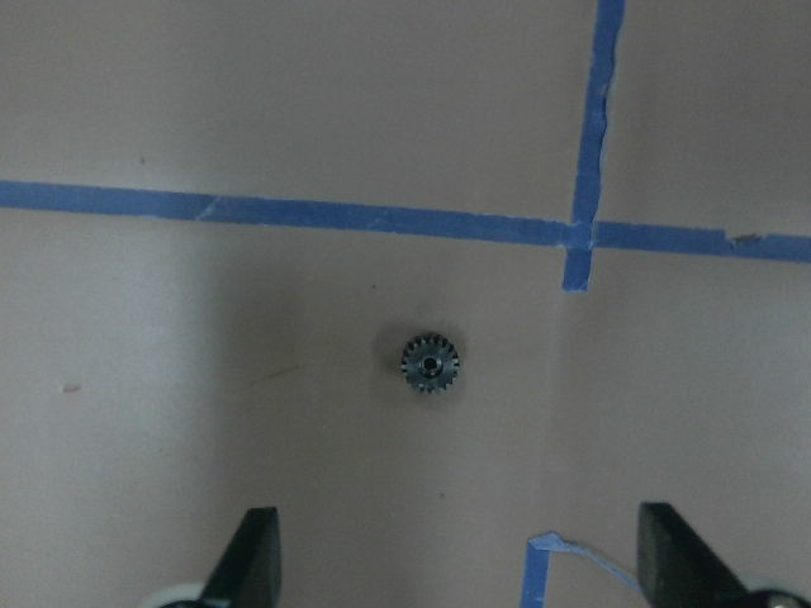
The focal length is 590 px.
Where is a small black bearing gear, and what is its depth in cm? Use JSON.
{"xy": [428, 364], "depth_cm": 22.4}
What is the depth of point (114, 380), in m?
0.228
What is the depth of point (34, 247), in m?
0.218
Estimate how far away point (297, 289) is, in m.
0.223
